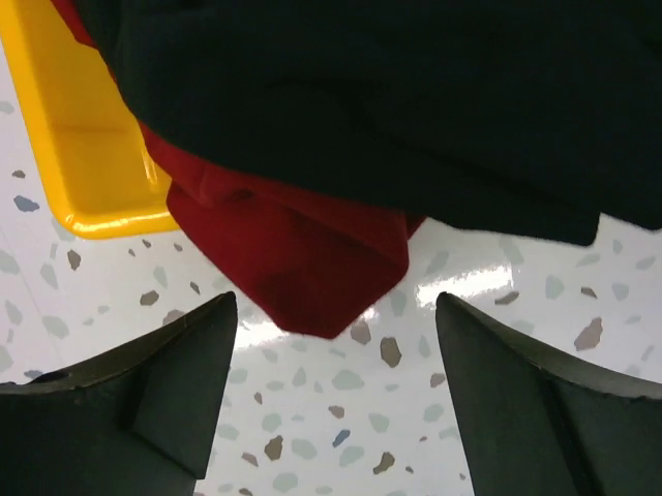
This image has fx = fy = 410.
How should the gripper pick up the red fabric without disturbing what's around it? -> Pinch the loose hanging corner gently and lift slowly, since the dark fabric lies on top of it.
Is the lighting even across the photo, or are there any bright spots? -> It's uneven, with bright glare reflecting off the speckled surface while the dark fabric shows little detail.
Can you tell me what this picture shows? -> Dark and red fabric hangs over the edge of a yellow container on a speckled white surface, with two dark gripper fingers at the bottom of the view.
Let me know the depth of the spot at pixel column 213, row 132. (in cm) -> around 10.0 centimetres
